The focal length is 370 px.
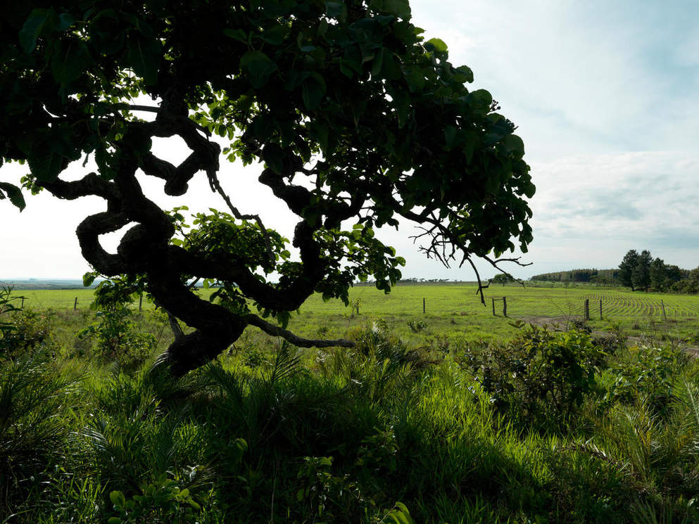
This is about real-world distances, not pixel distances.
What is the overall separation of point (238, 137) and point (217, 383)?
133 inches

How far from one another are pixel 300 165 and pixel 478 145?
3144mm

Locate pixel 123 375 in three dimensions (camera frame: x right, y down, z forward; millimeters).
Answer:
(-3168, 1589, 5129)

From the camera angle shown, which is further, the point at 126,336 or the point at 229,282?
the point at 126,336

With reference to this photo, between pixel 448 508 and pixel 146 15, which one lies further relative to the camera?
pixel 448 508

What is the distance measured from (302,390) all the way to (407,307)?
137ft

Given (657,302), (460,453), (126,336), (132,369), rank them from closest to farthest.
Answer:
1. (460,453)
2. (132,369)
3. (126,336)
4. (657,302)

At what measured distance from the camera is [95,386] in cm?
468

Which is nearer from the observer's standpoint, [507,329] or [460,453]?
[460,453]

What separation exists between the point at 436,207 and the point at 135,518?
8.40 ft

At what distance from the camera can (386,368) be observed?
230 inches

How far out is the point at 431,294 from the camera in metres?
78.2

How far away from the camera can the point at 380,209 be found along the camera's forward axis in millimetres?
3172

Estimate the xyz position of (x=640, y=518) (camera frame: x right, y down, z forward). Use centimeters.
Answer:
(203, 179, 255)

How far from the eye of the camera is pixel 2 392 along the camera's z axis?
3148mm

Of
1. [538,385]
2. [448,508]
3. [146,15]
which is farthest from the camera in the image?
[538,385]

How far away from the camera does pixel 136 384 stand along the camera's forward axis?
460 centimetres

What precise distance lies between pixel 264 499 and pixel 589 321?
30.3 metres

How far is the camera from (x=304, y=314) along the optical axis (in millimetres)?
32469

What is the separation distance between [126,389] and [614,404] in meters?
6.38

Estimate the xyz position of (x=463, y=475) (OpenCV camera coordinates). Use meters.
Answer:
(1.02, 1.91, 3.28)

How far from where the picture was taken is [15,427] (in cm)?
303

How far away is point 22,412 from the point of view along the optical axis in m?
3.19
